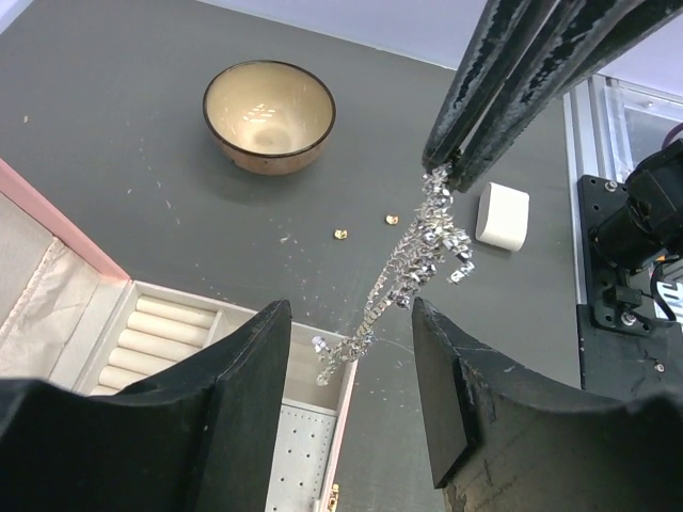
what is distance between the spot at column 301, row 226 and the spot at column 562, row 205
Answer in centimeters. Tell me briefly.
It's about 31.4 cm.
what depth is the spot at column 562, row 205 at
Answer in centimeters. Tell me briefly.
49.6 cm from the camera.
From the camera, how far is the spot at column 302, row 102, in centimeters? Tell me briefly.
Depth: 45.0 cm.
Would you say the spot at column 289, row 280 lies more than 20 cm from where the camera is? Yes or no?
yes
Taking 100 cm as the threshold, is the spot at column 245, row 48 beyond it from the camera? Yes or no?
no
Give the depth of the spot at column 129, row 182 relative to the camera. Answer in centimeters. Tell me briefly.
Close to 42.3 cm.
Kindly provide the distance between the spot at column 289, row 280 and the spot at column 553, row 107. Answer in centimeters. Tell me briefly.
It comes to 44.9 cm.
